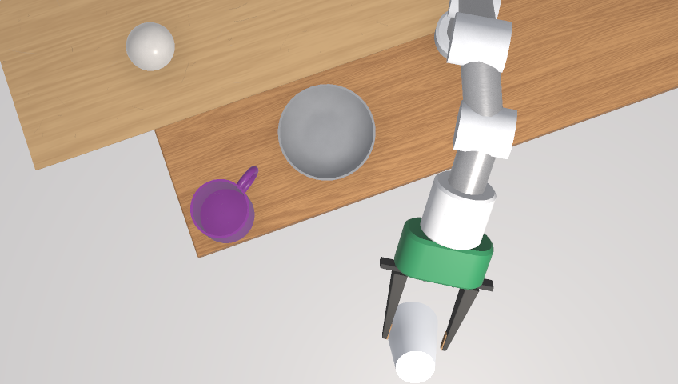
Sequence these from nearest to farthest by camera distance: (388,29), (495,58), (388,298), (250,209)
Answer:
(495,58)
(388,298)
(250,209)
(388,29)

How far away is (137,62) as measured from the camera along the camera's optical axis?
156.6 centimetres

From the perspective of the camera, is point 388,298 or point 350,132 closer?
point 388,298

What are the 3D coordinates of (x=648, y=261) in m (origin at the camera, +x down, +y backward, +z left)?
(0.132, -2.185, -0.591)

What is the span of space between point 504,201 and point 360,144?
68.1 centimetres

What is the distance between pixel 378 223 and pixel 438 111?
0.62m

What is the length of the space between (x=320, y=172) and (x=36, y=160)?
0.40 metres

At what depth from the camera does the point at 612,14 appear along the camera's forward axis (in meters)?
1.62

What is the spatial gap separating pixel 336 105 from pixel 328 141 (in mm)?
52

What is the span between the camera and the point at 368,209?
2.20m

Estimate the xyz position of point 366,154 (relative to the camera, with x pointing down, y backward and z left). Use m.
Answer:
(-0.051, -1.567, -0.038)

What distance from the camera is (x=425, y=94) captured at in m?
1.61

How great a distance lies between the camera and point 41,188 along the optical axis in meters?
2.21

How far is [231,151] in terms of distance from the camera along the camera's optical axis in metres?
1.60

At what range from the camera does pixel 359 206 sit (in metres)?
2.20

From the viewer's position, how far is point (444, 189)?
4.112ft

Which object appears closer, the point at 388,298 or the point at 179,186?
the point at 388,298
